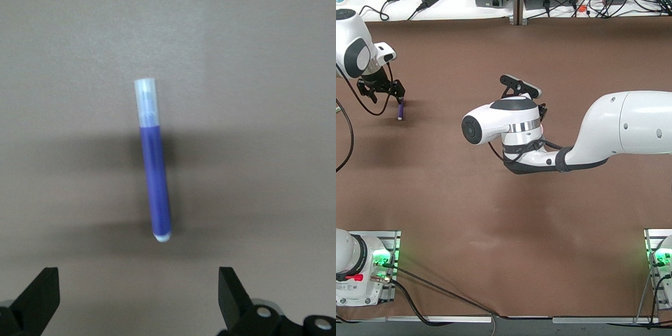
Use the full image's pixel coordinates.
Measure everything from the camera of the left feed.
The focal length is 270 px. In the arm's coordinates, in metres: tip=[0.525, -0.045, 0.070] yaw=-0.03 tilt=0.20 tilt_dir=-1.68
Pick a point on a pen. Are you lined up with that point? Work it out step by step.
Pen: pixel (155, 171)
Spot straight below the gripper: (145, 218)
Offset right in the picture ≈ 0.010 m
Offset up in the picture ≈ 0.044 m
Picture right, in the arm's axes = (cos(yaw), sin(yaw)) = (cos(-0.03), sin(-0.03)) = (1.000, -0.030)
Picture up, in the arm's axes = (-sin(yaw), cos(yaw)) = (0.030, 1.000)
Move = offset right * picture right + offset up * picture up = 0.010 * (1.000, -0.030) + 0.044 * (0.030, 1.000) = (0.011, 0.044) m
Goal = tip + move = (0.525, -0.045) + (0.011, 0.044) = (0.536, -0.001) m
Length of the move = sqrt(0.011^2 + 0.044^2) = 0.045 m
Lined up (within 0.02 m)? 0.045 >= 0.02, so no
